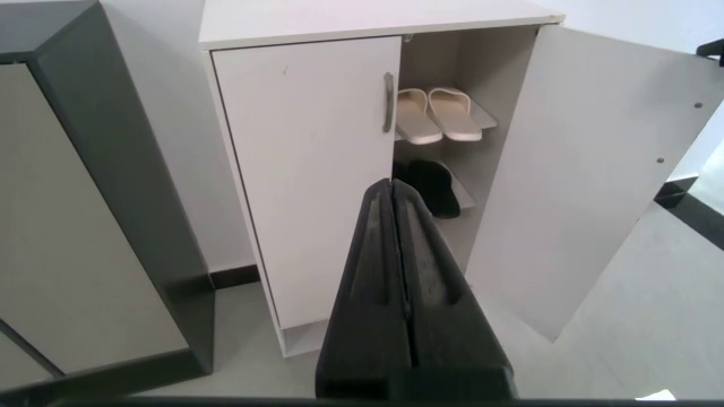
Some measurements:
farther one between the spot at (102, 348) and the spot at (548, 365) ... The spot at (548, 365)
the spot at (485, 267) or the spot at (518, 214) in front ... The spot at (518, 214)
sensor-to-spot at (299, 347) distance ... 91.8 centimeters
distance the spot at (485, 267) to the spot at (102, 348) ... 78.4 centimeters
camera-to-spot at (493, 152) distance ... 70.4 centimeters
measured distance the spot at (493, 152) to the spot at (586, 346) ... 59.9 centimeters
